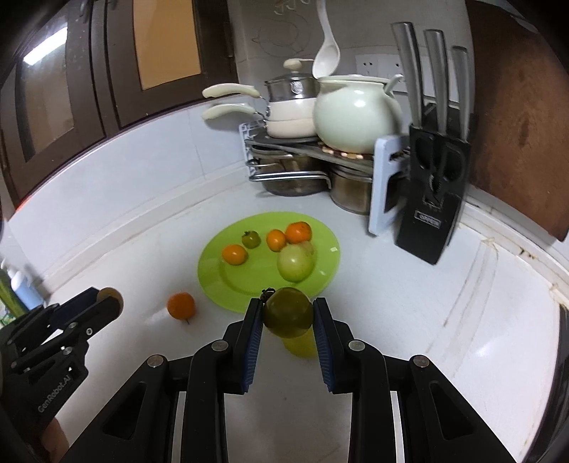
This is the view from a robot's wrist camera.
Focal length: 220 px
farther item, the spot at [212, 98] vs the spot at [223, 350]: The spot at [212, 98]
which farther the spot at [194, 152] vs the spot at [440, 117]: The spot at [194, 152]
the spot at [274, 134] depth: 44 centimeters
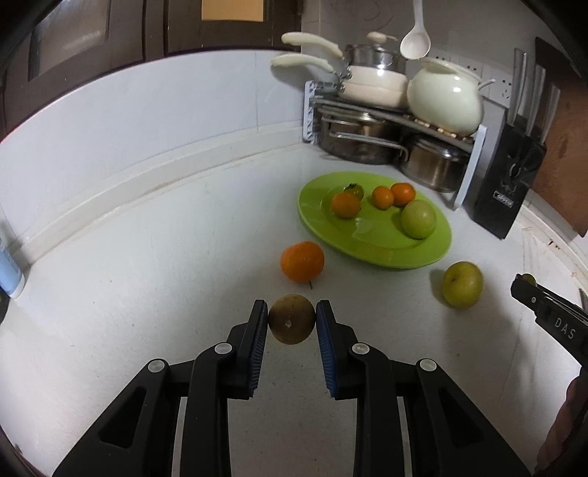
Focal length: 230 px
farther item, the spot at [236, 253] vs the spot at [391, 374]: The spot at [236, 253]
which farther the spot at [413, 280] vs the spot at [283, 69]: The spot at [283, 69]
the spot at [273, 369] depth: 16 centimeters
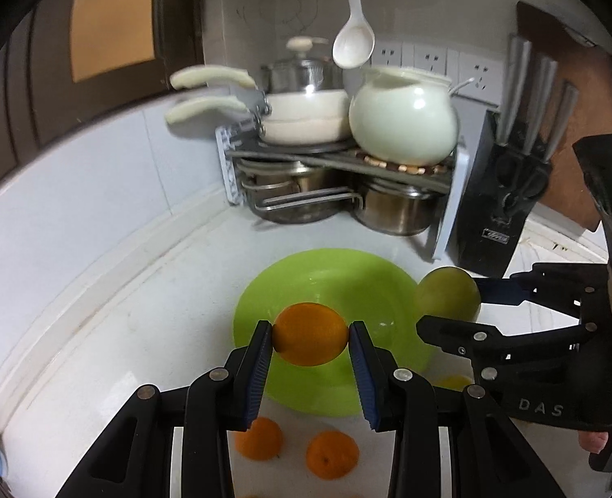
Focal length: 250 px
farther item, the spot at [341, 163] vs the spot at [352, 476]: The spot at [341, 163]
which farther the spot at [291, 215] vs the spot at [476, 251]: The spot at [291, 215]
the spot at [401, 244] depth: 38 centimeters
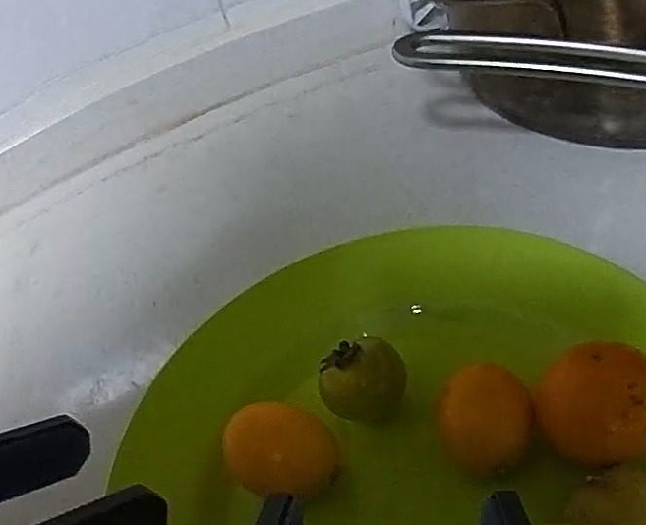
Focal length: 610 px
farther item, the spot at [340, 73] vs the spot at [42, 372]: The spot at [340, 73]
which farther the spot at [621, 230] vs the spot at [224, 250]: The spot at [224, 250]
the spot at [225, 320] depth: 24 centimeters
